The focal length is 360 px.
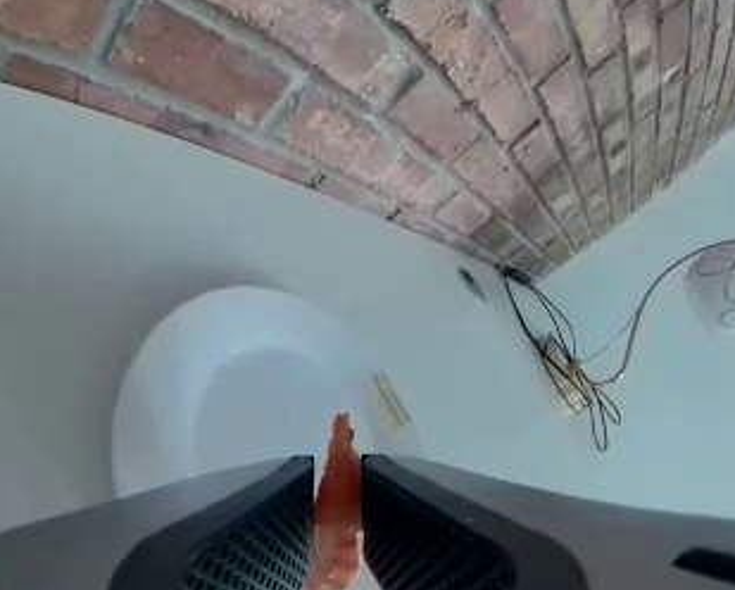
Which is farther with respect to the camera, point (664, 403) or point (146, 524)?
point (664, 403)

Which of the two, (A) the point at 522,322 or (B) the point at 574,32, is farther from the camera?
(A) the point at 522,322

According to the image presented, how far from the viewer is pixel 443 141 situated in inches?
12.71

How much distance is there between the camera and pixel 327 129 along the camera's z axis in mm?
257

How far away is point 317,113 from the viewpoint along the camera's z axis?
0.791 ft

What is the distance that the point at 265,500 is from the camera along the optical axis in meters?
0.076

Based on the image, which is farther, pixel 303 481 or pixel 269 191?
pixel 269 191

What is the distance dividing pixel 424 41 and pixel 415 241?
0.233 m

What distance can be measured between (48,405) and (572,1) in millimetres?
414

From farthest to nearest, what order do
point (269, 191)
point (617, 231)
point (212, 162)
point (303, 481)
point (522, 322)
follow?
point (617, 231) → point (522, 322) → point (269, 191) → point (212, 162) → point (303, 481)

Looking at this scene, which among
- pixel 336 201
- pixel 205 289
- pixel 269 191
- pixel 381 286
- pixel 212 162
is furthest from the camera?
pixel 336 201

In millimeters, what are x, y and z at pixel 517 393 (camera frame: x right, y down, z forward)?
(176, 116, 402)

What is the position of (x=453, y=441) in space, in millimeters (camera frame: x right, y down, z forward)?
(64, 107, 252)

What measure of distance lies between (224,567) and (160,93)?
23.2 cm

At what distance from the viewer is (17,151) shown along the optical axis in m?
0.115

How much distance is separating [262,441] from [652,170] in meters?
0.855

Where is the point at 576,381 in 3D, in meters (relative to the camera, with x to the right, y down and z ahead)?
(0.340, 0.141, 0.539)

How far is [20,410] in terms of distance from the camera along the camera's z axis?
0.080 metres

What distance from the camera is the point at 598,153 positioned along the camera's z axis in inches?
18.37

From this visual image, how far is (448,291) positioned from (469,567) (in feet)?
1.176

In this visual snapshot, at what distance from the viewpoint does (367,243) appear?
1.060 feet

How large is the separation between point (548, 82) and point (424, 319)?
26.2 cm

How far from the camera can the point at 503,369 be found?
0.405 meters
